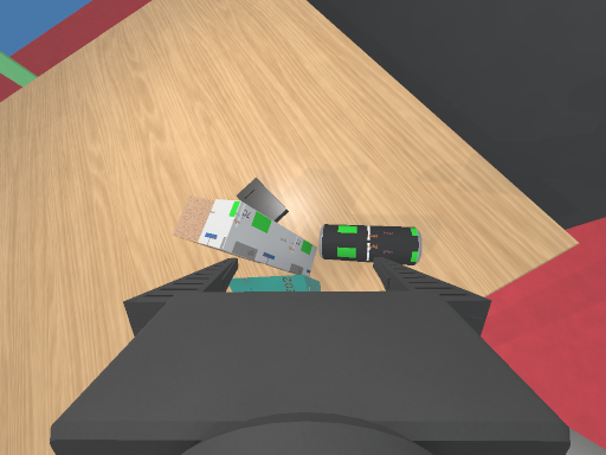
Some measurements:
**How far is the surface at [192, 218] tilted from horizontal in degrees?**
0

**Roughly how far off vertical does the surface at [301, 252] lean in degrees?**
19

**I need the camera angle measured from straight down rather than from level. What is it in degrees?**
21

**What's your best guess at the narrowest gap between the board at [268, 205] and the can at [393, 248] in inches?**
3

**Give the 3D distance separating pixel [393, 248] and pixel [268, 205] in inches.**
9

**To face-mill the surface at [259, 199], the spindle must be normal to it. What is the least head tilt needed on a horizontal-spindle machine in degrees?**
83

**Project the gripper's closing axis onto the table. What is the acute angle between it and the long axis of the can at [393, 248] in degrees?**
6

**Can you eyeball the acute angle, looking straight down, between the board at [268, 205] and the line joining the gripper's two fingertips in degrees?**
49

